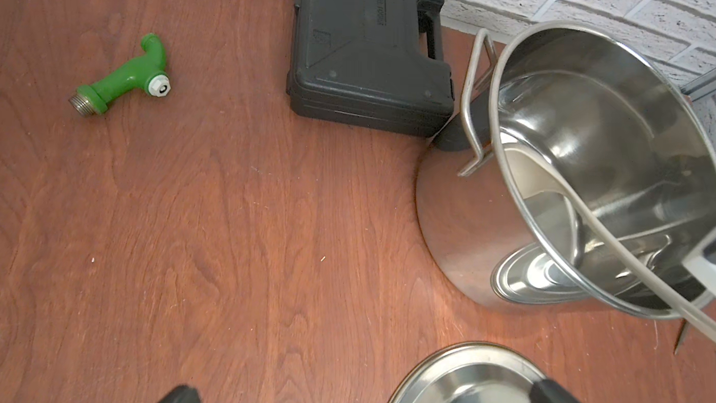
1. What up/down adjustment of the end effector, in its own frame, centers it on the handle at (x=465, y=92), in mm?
36 millimetres up.
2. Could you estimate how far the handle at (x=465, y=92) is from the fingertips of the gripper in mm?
About 220 millimetres.
